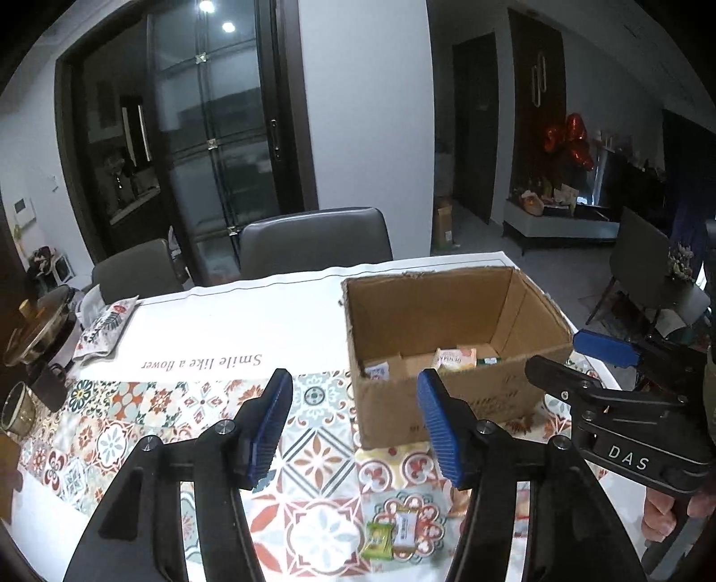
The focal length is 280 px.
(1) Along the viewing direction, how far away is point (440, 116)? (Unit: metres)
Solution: Approximately 2.711 metres.
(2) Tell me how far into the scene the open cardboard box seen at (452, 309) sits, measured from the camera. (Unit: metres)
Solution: Approximately 0.351 metres.
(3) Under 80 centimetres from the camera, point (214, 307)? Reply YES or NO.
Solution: YES.
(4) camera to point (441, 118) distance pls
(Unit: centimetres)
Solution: Approximately 272.7 centimetres.
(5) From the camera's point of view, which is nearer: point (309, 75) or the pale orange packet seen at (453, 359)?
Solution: The pale orange packet seen at (453, 359).
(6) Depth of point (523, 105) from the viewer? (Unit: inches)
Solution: Approximately 60.0 inches.
